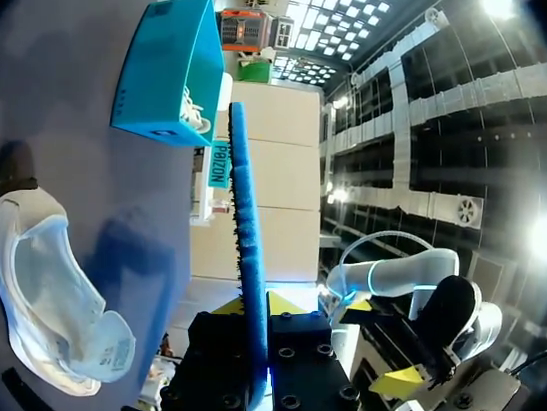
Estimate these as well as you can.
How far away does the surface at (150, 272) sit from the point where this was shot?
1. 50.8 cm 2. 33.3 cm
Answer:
1. 50.8 cm
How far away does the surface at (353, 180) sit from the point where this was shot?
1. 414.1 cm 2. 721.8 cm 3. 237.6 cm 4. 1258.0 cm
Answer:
2. 721.8 cm
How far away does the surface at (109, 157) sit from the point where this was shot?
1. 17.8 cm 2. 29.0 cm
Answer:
2. 29.0 cm
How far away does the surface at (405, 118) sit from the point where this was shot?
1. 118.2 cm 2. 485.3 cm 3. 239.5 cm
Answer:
2. 485.3 cm
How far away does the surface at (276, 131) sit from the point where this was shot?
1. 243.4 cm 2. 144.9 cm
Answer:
1. 243.4 cm
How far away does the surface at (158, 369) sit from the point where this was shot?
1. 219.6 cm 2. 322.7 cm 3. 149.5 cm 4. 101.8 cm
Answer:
3. 149.5 cm
